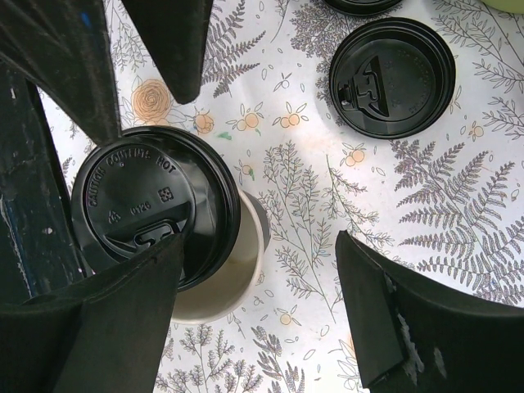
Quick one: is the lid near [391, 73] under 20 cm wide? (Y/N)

Y

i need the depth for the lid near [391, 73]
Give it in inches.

About 9.9 in from the camera.

